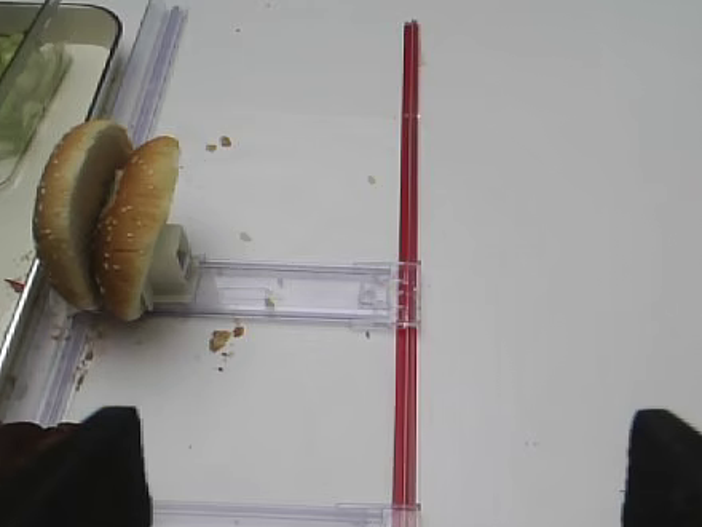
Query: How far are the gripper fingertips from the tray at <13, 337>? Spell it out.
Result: three hundred eight millimetres
